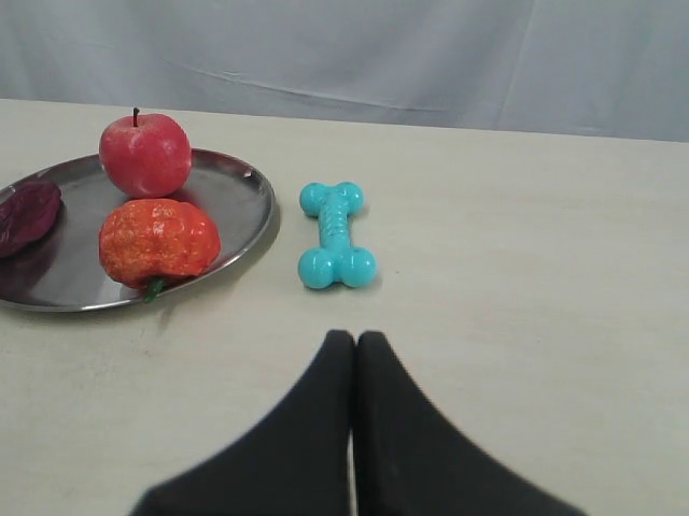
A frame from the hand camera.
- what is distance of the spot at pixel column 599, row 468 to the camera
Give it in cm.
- The camera is 28.8 cm from the spot at pixel column 599, row 468.
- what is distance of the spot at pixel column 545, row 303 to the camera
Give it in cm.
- The camera is 39.9 cm from the spot at pixel column 545, row 303.
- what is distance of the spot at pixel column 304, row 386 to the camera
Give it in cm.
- The camera is 9.1 cm from the spot at pixel column 304, row 386.
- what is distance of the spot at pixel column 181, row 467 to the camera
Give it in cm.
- The camera is 28.9 cm from the spot at pixel column 181, row 467.
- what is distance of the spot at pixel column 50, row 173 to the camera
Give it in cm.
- The camera is 53.5 cm from the spot at pixel column 50, row 173.
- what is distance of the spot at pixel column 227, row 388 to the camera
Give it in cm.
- The camera is 33.2 cm from the spot at pixel column 227, row 388.
